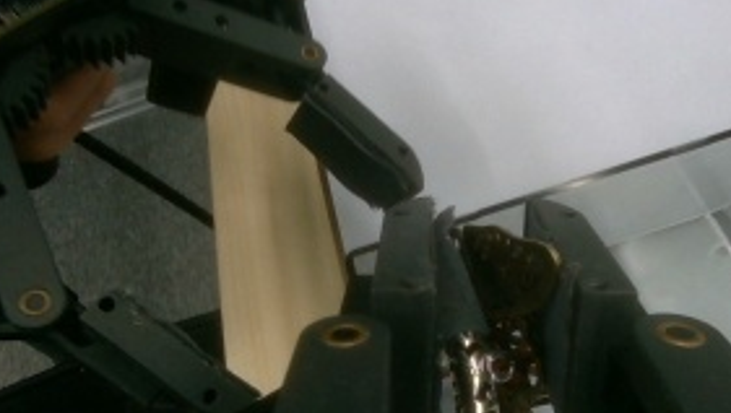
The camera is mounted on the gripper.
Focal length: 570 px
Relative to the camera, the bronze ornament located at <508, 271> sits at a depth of 8.9cm.
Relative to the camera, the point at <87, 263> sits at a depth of 105.3cm.
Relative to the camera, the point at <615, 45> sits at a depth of 21.1cm.
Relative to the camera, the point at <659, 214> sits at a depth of 16.0cm.
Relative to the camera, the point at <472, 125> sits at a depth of 21.0cm.
